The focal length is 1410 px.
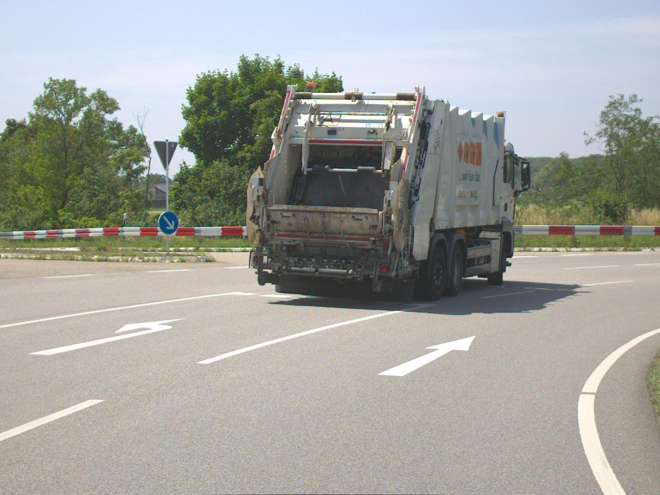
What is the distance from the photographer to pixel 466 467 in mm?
8687

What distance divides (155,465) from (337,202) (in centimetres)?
1526

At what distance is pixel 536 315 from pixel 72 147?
57.9 metres

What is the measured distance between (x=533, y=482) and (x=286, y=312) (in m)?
12.9

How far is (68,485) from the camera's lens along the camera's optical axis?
25.9ft

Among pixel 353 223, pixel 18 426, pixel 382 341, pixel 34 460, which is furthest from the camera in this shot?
pixel 353 223

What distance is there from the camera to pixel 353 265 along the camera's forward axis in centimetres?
2218

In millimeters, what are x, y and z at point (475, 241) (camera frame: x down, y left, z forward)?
(-115, -2671, 25999)

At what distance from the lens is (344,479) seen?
27.0 ft

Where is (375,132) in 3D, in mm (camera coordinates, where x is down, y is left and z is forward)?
(-1860, -734, 22963)

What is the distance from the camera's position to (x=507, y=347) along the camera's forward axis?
1684cm

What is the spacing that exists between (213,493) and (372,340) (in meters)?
9.33

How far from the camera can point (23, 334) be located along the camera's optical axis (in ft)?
54.1

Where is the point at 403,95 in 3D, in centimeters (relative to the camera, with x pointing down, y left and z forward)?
(-248, -121, 2324)

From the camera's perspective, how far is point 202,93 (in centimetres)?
6669

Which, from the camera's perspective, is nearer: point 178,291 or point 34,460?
point 34,460

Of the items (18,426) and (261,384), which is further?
(261,384)

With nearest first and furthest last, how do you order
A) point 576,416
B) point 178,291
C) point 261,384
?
point 576,416
point 261,384
point 178,291

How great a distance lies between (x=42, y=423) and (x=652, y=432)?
14.5 feet

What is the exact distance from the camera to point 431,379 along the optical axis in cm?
1338

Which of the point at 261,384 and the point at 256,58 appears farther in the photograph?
the point at 256,58

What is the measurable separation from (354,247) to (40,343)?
7759mm

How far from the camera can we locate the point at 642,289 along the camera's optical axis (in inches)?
1164
